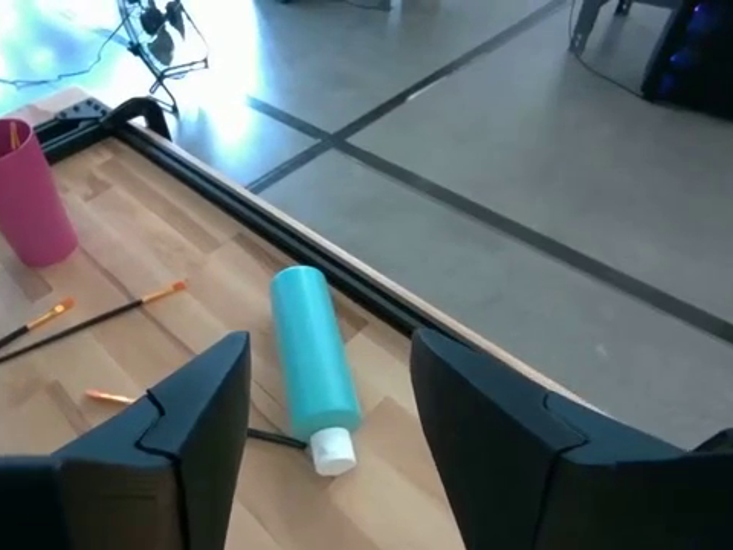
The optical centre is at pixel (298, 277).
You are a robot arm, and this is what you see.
Give the position of the pink cup in the camera frame (x right, y forward, z up), in mm.
(-248, 428, 75)
How many mm is the teal bottle from the camera along each axis? The axes are x right, y forward, z up; give signed x, y, z.
(16, 336, -80)
